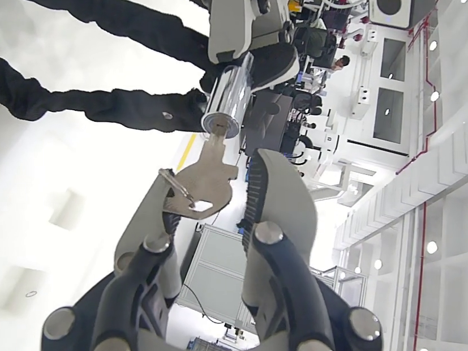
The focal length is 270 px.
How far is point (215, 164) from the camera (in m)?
0.119
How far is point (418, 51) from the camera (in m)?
5.411
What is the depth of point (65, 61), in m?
0.276
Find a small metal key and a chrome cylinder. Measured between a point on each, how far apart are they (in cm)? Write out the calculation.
Small metal key: at (205, 180), depth ≈ 11.4 cm
Chrome cylinder: at (227, 89), depth ≈ 13.9 cm
Offset across the image ≈ 4.7 cm
Depth offset = 13.9 - 11.4 = 2.5 cm
Distance = sqrt(offset across the image^2 + depth offset^2) = sqrt(4.7^2 + 2.5^2) = 5.3 cm
